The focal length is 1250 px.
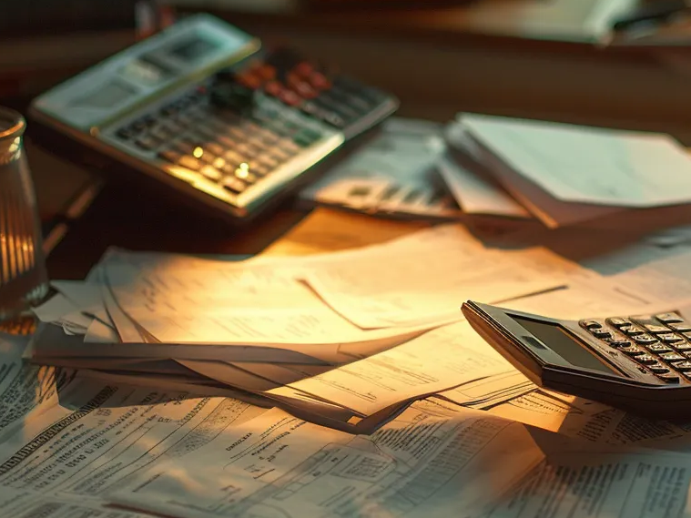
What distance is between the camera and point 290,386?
0.80m

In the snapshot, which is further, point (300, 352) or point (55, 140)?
point (55, 140)

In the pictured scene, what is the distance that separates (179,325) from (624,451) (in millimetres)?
333

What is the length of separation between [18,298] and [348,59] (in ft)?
3.60

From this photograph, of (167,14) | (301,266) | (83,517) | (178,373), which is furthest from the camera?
(167,14)

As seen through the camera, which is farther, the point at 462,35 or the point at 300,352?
the point at 462,35

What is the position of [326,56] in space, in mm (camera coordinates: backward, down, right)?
(-1964, -316, -29)

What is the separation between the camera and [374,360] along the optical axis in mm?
832

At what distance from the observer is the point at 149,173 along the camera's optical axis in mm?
1083

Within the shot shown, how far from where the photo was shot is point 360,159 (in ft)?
4.26

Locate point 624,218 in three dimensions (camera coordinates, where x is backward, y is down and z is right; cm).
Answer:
(-110, -4, 25)

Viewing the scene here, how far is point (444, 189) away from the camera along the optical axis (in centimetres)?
122

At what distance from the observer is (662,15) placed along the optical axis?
163cm

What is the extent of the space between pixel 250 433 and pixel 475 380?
0.50 feet

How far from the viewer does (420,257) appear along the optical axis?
1048 mm

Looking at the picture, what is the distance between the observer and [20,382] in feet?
2.71

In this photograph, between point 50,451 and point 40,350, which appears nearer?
point 50,451

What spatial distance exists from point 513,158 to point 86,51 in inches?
18.8

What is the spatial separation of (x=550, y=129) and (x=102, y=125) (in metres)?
0.46

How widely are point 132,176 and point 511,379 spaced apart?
0.43 m

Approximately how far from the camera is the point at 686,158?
1.22m

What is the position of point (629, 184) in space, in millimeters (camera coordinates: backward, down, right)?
(-1145, -70, 264)

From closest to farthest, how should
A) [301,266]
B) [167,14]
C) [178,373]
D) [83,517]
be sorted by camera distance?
[83,517], [178,373], [301,266], [167,14]
